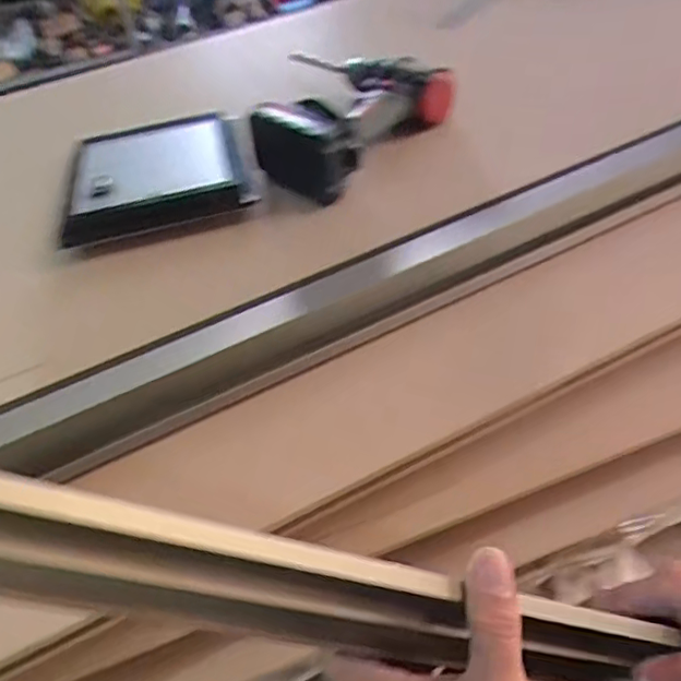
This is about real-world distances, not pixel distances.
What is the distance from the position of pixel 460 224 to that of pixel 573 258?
0.103 meters

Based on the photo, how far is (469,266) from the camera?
1.668 feet

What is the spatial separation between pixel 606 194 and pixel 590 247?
0.165 ft

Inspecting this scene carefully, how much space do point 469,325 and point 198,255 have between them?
259 millimetres

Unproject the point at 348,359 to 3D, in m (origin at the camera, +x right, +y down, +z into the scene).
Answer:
(0.006, 0.015, 0.487)

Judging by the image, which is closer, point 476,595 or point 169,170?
point 476,595

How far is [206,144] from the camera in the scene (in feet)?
2.160

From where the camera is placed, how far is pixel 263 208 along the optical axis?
0.648 m

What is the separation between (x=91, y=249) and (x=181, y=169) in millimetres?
133

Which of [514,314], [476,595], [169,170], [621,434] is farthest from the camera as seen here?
[169,170]

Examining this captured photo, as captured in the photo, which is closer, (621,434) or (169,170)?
(621,434)

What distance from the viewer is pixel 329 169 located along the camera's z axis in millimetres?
586

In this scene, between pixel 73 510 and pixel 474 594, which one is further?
pixel 474 594

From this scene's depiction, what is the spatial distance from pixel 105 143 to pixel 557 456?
58.9cm

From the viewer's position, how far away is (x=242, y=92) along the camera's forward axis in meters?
0.850

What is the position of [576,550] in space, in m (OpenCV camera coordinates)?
(0.204, 0.181, 0.541)

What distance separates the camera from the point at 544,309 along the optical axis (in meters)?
0.554

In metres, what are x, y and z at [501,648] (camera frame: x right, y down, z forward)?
(0.073, 0.141, 0.286)

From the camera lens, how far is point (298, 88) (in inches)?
30.03

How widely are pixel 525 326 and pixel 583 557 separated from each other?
8.29 inches

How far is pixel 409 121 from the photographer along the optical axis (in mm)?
689

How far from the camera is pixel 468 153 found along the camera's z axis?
68.5 centimetres

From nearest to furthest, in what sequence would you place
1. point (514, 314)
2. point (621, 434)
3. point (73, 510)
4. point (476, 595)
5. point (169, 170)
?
point (73, 510)
point (476, 595)
point (621, 434)
point (514, 314)
point (169, 170)
